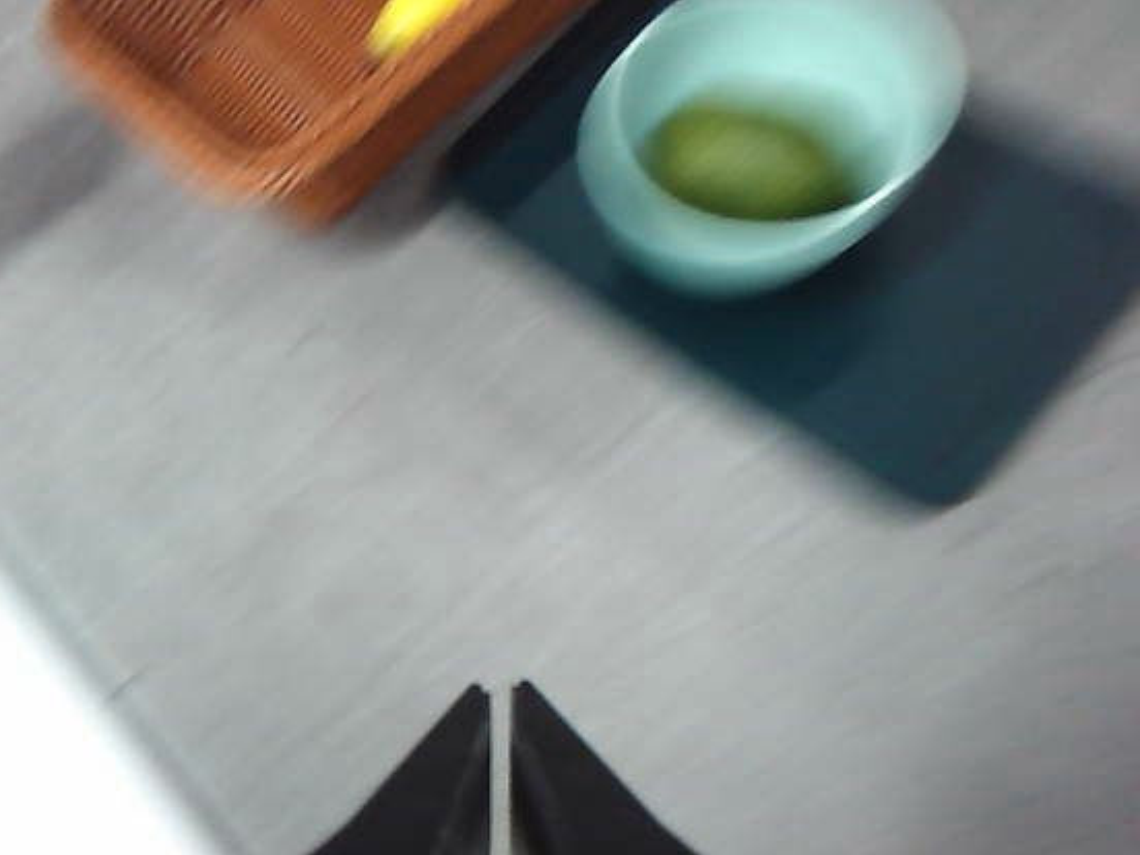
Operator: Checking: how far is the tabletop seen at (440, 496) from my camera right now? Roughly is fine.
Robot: about 15 in
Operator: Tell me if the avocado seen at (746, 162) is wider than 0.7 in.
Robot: yep
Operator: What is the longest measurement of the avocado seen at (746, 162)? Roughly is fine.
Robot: about 3 in
